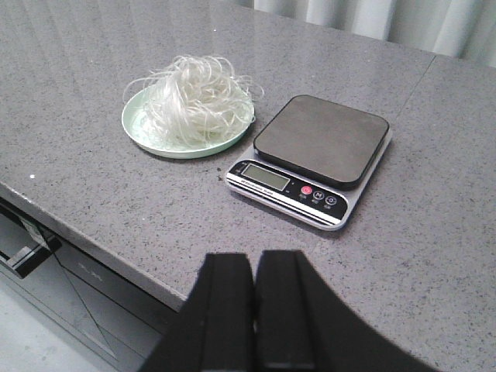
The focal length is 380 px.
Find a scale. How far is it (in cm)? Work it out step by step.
Pixel: (308, 166)
Edge pixels: (262, 130), (365, 185)
Size in the image = √((365 − 262)² + (185 − 130)²) = 117 px
True size ≈ 14.0 cm
Distance from the camera = focal length × true size ÷ size in the image = 380 × 14.0 ÷ 117 = 45.5 cm
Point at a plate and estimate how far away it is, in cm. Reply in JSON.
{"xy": [133, 112], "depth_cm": 54.9}
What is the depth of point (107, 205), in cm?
43.6
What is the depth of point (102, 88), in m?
0.619
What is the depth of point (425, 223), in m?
0.419
